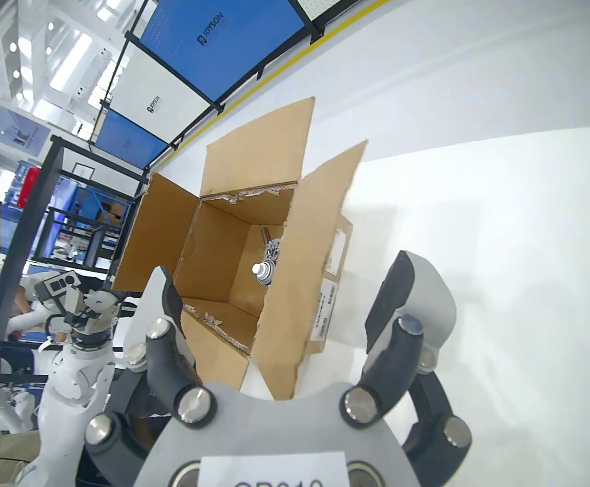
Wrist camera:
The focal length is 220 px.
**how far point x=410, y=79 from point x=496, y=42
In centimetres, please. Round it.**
38 centimetres

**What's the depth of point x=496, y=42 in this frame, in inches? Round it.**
33 inches

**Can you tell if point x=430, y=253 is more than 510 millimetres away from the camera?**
no

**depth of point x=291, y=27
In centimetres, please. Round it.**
176 centimetres

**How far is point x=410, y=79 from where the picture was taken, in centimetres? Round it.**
109 centimetres

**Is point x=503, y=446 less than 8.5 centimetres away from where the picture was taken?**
no

